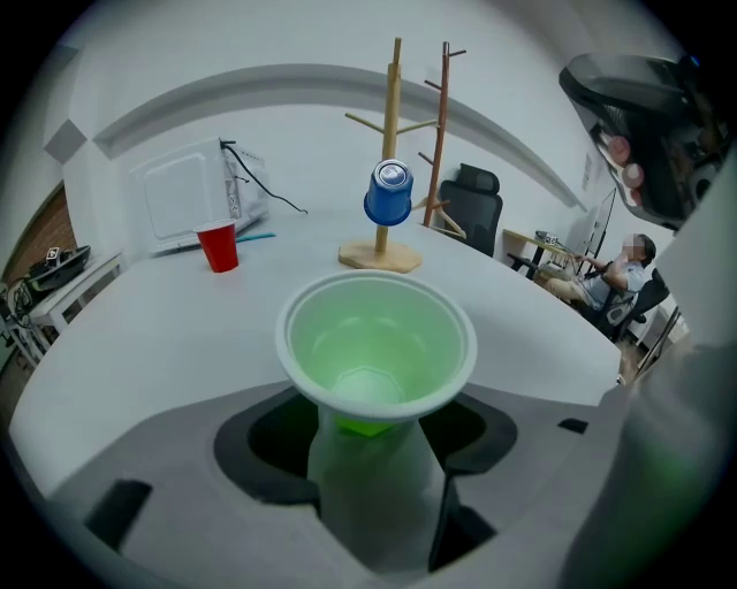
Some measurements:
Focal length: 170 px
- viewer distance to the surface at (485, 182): 967 millimeters.
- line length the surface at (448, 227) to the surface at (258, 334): 1072 millimeters.
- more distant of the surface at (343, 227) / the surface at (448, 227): The surface at (448, 227).
